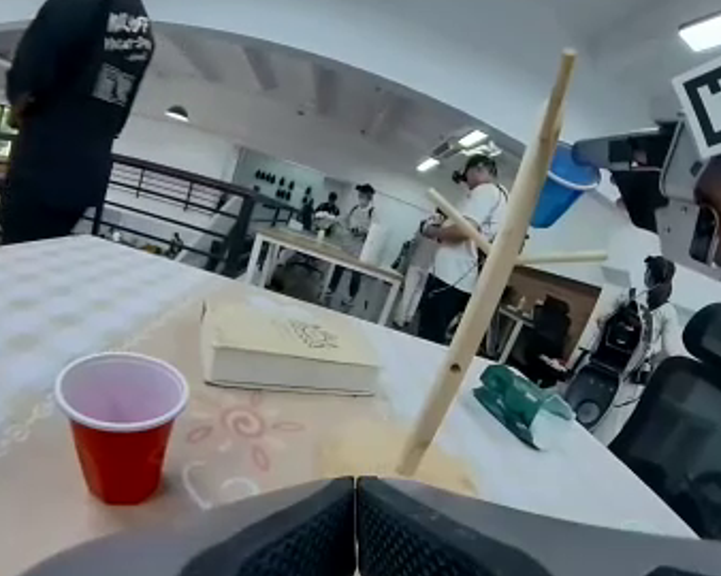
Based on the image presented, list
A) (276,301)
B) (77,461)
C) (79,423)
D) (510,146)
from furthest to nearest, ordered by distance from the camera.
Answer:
(510,146)
(276,301)
(77,461)
(79,423)

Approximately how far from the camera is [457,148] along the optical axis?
15.154 feet

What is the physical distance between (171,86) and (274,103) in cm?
151.0

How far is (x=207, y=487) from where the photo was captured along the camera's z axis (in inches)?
7.40

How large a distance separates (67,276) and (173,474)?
0.436 meters

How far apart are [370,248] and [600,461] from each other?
2.343 meters

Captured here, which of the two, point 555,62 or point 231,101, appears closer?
point 555,62

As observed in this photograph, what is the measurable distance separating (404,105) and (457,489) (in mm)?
5025

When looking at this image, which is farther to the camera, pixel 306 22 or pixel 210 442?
pixel 306 22

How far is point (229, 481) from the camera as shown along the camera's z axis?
7.91 inches

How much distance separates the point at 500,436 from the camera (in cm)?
42.2

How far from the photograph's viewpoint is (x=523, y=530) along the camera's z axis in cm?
6.0

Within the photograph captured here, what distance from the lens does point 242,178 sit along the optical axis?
14.863 feet

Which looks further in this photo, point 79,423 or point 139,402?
point 139,402

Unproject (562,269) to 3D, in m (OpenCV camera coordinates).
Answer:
(2.649, -0.281, 3.907)

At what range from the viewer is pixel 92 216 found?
2.366 metres

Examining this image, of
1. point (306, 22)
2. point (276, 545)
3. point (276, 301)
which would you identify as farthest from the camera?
point (306, 22)

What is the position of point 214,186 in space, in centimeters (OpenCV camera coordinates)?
(-123.9, -88.8, 259.3)

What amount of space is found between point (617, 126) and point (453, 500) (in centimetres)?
402.8

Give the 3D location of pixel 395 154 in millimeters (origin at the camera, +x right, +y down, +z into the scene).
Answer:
(540, -2050, 4823)

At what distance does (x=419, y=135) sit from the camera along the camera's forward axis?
4721mm

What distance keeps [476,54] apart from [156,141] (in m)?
4.228

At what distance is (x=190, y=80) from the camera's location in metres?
3.922
